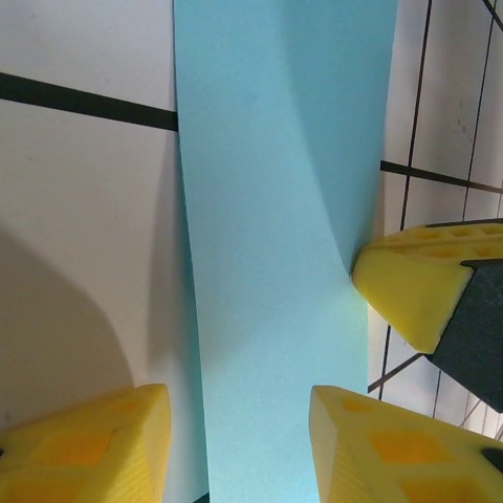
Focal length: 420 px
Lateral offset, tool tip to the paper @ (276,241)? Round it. right by 0.01 meters
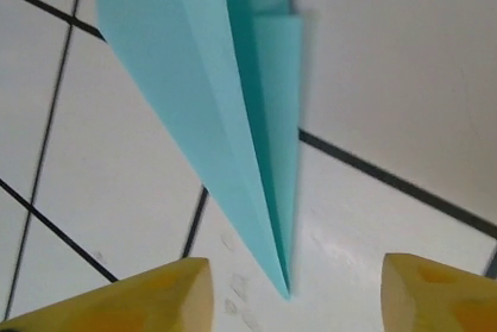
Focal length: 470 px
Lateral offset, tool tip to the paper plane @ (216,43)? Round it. left by 0.03 meters
